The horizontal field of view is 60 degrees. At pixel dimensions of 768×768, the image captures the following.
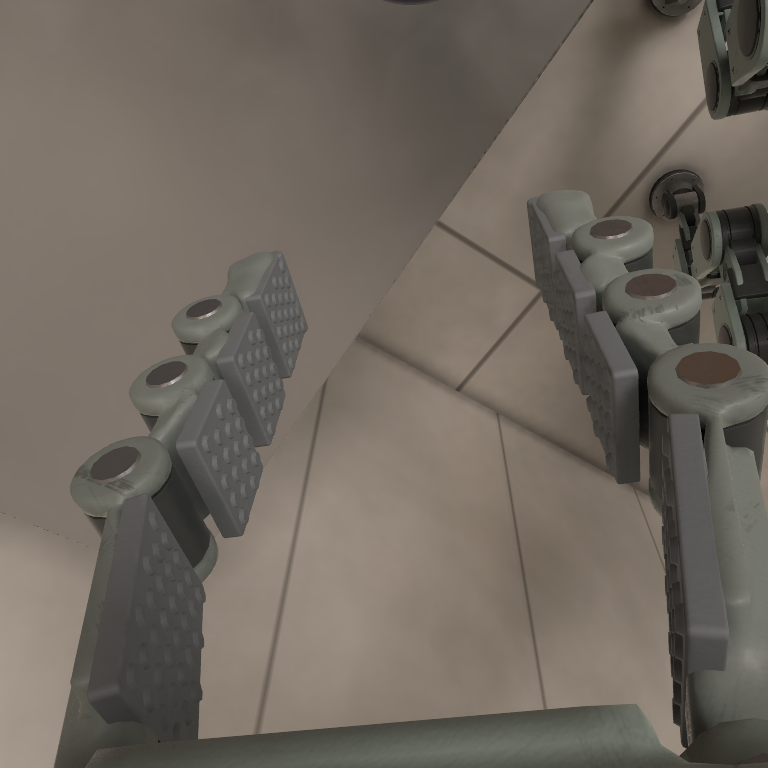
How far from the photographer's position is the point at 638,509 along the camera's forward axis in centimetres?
157.3

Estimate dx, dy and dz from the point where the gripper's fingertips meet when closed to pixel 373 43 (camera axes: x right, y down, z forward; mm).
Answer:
(-10, -129, 142)

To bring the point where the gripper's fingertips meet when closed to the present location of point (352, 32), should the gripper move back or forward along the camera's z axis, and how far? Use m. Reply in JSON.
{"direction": "forward", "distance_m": 0.140}

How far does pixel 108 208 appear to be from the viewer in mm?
338

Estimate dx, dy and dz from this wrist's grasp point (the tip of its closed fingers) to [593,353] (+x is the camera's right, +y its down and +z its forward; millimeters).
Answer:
(27, 14, -45)

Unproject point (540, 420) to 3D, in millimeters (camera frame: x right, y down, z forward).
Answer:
(359, 84, 1536)

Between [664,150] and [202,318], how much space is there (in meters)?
1.237

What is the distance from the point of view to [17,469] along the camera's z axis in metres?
0.445

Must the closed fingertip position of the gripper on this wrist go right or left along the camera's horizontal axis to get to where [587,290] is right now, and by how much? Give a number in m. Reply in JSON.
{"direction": "right", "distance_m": 0.029}

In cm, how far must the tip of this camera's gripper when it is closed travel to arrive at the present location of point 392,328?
126.7

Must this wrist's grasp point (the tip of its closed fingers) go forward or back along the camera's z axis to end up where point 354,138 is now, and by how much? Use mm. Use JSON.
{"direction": "forward", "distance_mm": 165}

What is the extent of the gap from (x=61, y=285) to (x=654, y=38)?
106.9 centimetres

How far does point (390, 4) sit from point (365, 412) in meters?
0.984

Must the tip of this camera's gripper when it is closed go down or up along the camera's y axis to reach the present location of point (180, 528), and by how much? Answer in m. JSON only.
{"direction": "down", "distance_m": 0.041}

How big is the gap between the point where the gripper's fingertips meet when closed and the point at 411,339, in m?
1.280

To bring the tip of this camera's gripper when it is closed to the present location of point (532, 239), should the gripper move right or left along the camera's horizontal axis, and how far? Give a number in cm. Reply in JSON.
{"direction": "right", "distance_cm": 2.9}

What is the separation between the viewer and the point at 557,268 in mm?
127

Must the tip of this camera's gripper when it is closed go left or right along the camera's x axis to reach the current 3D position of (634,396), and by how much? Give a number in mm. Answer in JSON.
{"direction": "right", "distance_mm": 30}

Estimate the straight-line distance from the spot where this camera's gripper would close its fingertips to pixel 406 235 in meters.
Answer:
0.200

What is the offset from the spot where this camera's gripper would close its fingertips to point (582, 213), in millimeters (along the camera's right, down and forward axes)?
(35, -17, -9)
